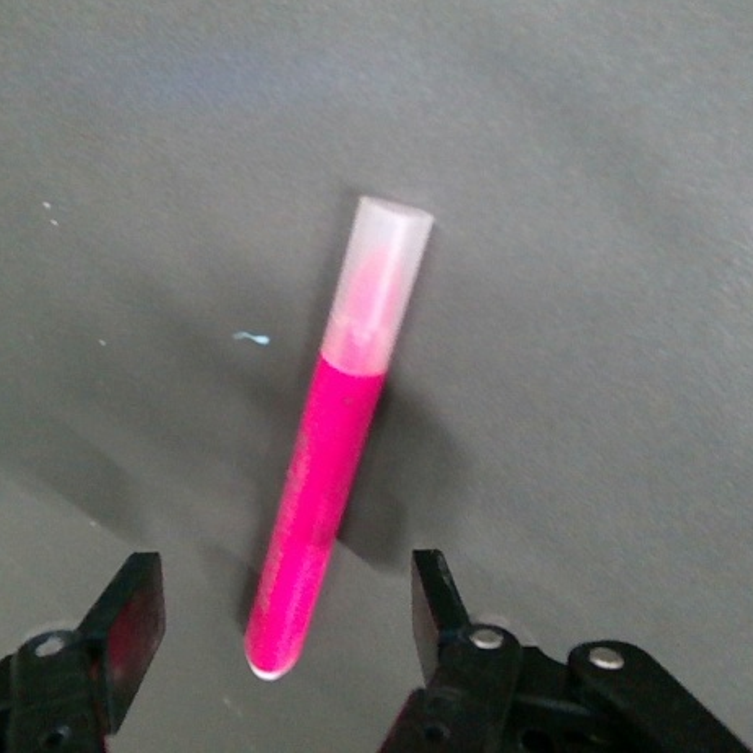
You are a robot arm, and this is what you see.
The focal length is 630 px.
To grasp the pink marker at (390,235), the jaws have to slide right.
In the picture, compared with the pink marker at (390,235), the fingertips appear lower.
